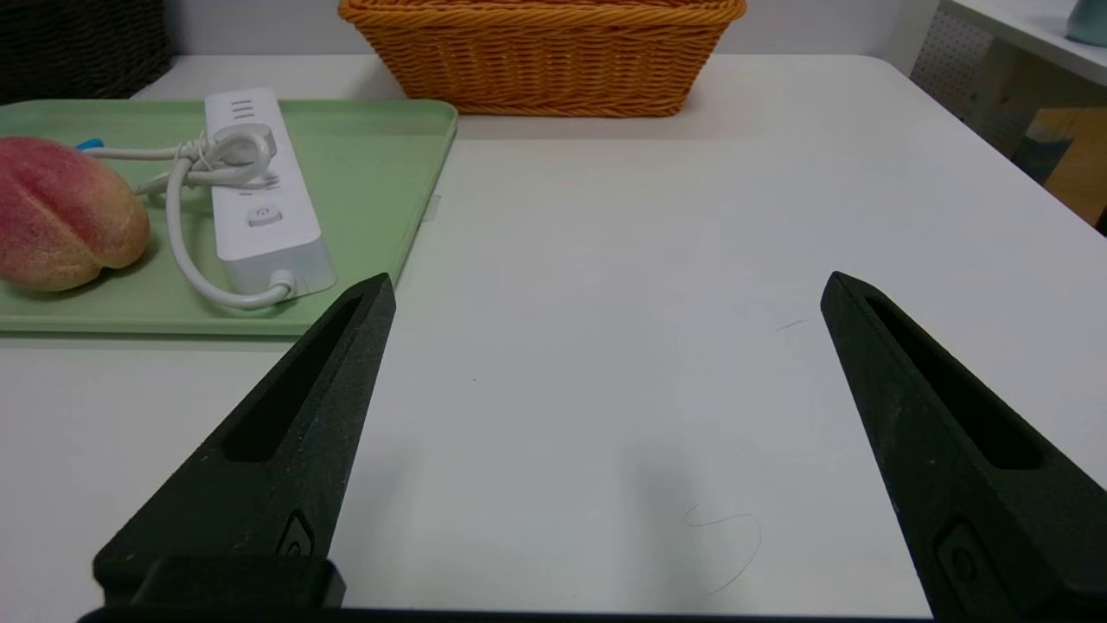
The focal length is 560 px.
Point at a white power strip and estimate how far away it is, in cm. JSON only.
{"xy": [266, 223], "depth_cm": 28.1}
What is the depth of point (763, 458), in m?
0.217
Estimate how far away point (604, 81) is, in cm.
42.6
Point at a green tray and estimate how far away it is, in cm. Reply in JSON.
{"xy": [370, 145], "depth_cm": 41.4}
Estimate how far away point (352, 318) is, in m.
0.101
